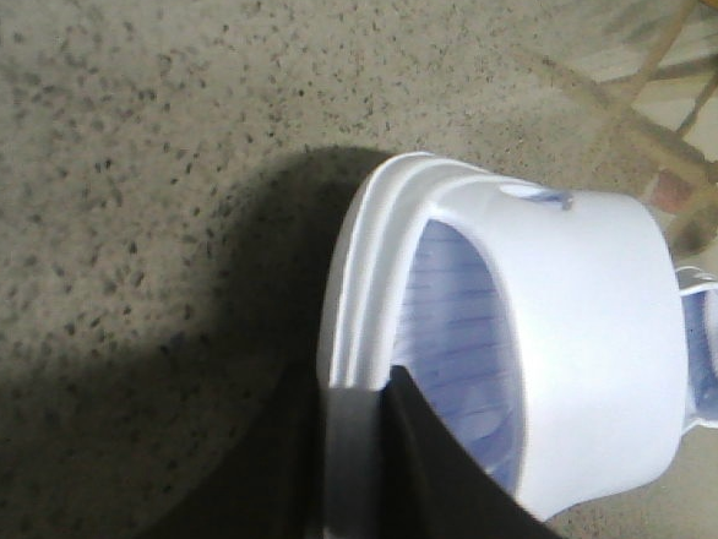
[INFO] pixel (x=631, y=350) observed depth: 174 millimetres.
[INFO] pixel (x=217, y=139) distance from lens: 139 millimetres.
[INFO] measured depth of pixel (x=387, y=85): 197 millimetres.
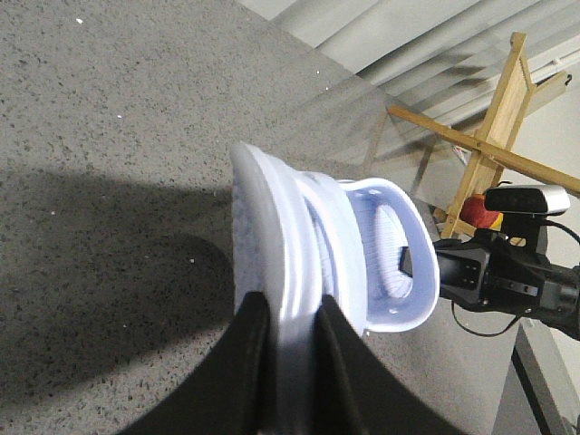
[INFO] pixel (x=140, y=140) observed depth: 302 millimetres.
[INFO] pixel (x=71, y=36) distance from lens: 286 millimetres.
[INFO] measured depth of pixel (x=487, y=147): 847 millimetres.
